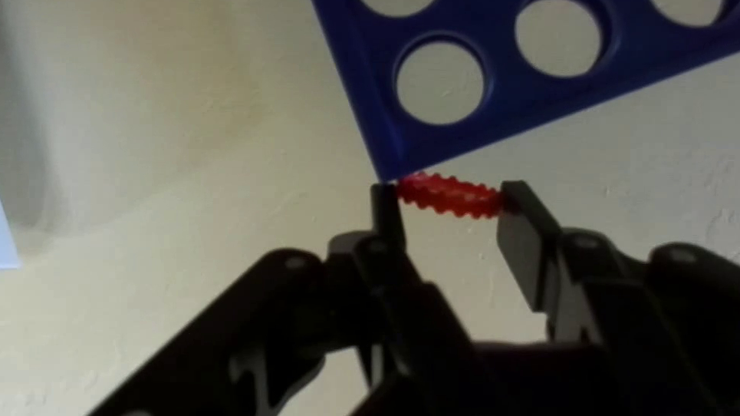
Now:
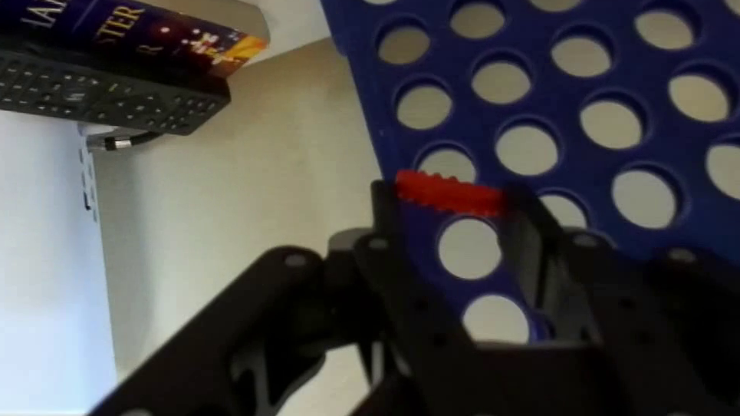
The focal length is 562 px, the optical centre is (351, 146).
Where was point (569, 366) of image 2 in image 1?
on the gripper
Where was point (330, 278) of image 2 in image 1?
on the gripper
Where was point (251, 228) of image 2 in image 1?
[150, 52]
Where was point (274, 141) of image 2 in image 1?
out of view
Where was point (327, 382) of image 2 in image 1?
[261, 214]
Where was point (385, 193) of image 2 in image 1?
on the gripper
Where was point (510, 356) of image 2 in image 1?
on the gripper
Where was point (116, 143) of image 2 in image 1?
out of view
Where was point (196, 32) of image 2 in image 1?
out of view
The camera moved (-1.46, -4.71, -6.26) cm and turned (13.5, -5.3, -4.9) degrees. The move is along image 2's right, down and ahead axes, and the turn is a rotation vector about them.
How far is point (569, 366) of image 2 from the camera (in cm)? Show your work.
In image 1: it moves with the camera, so can't triangulate
Depth ≈ 9.1 cm
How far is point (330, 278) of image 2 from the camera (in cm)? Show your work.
In image 1: it moves with the camera, so can't triangulate
Depth ≈ 12.1 cm
